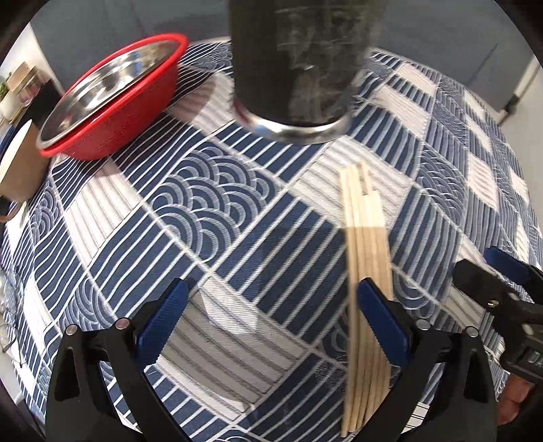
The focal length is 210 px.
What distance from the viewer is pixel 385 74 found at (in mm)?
215

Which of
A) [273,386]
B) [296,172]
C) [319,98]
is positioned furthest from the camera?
[296,172]

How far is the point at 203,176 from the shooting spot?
0.463 feet

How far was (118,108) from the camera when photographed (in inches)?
3.72

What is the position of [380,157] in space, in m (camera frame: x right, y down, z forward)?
(0.093, -0.054, 0.154)

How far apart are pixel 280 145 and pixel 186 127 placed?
0.084 m

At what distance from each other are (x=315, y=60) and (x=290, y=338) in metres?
0.159

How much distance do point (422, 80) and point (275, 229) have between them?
380 mm

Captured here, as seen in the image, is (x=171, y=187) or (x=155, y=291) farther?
(x=171, y=187)

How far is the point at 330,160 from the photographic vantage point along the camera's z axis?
0.150 meters

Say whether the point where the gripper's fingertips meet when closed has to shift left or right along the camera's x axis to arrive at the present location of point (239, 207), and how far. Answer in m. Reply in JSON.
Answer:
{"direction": "left", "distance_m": 0.020}

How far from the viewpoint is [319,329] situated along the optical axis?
0.357ft

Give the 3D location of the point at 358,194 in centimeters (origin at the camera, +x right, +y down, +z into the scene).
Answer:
(6.3, -1.9, 13.9)

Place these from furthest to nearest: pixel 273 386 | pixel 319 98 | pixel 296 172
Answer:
pixel 296 172, pixel 319 98, pixel 273 386

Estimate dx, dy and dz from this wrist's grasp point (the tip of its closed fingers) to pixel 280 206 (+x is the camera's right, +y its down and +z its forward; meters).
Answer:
(0.006, -0.045, 0.005)

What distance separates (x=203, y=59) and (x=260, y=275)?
0.276m

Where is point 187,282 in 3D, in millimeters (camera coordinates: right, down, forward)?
(-50, 37, 116)

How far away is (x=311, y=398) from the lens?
92 mm

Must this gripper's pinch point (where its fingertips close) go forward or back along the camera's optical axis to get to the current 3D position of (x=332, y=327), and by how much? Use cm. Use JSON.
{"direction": "back", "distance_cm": 2.1}

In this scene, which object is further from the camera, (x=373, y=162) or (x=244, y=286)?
(x=373, y=162)

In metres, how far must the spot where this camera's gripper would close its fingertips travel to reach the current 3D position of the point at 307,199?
0.056

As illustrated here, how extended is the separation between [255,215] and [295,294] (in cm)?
5.5

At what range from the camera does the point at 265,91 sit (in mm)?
121

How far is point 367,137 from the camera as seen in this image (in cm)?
16.2

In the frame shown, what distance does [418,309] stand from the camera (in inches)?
4.38

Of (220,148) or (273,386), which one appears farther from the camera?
(220,148)

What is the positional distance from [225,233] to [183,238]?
0.091 feet
